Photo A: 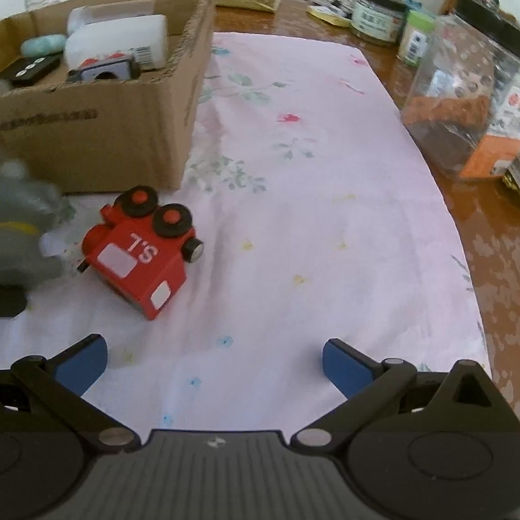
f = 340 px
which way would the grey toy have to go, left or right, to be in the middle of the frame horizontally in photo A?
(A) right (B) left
A
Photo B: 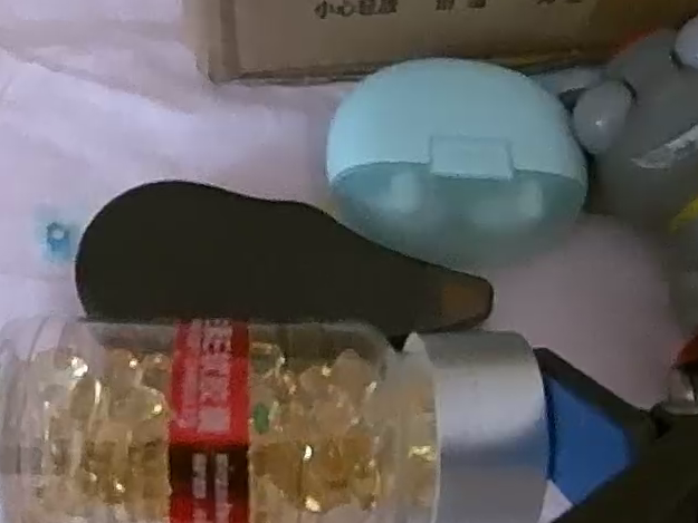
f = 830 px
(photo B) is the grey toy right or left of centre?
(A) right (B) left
A
